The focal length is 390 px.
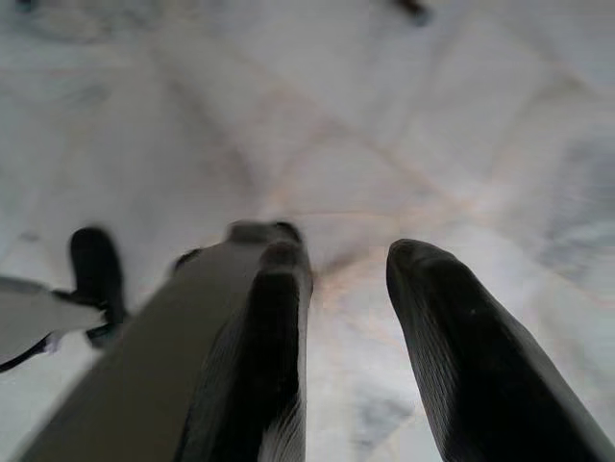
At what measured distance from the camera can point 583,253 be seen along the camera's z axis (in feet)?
1.965

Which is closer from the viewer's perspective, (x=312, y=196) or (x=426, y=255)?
(x=426, y=255)

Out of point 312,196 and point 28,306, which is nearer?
point 28,306

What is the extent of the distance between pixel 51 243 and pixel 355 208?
1.667ft

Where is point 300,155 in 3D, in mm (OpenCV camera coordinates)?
(-13, -113, 615)

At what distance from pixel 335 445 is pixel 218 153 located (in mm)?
509

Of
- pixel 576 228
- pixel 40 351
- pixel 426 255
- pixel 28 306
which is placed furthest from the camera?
pixel 576 228

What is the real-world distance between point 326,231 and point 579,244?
393 millimetres

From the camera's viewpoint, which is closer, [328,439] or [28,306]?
[28,306]

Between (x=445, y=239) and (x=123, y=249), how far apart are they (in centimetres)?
52.2

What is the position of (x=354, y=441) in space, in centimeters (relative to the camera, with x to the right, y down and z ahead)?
(7.4, 34.7, 62.9)

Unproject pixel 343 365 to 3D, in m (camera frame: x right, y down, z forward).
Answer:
(0.057, 0.222, 0.624)

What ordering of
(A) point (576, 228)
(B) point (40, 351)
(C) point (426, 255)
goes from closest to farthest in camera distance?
(C) point (426, 255) < (B) point (40, 351) < (A) point (576, 228)

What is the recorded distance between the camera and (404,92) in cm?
60.3

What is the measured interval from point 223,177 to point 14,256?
1.249 ft

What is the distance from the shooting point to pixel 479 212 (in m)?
0.604

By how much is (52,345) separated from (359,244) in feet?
1.498

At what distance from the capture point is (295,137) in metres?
0.614

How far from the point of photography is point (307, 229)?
2.029 feet

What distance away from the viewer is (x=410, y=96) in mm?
603

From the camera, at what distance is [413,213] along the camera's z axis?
23.94 inches

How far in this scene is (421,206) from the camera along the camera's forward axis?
60.7cm

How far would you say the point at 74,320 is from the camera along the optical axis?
536 millimetres
